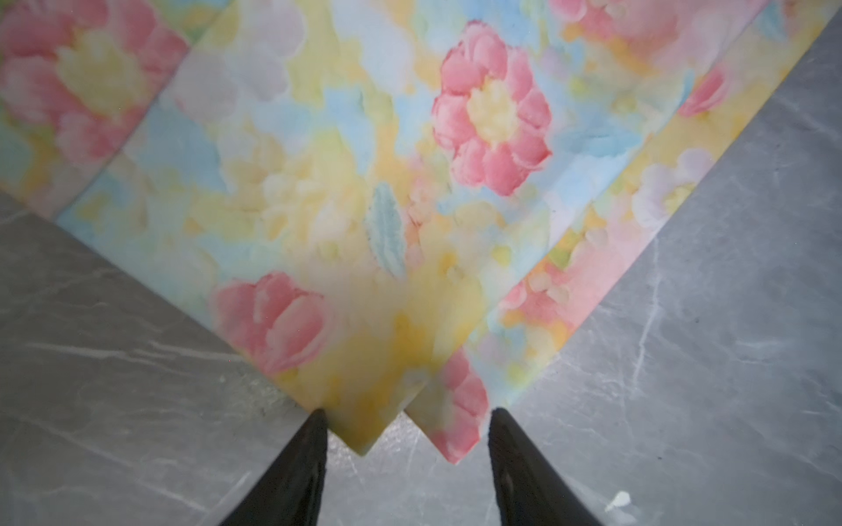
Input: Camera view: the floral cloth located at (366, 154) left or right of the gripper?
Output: left
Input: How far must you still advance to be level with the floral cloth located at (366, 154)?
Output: roughly 4.0 centimeters
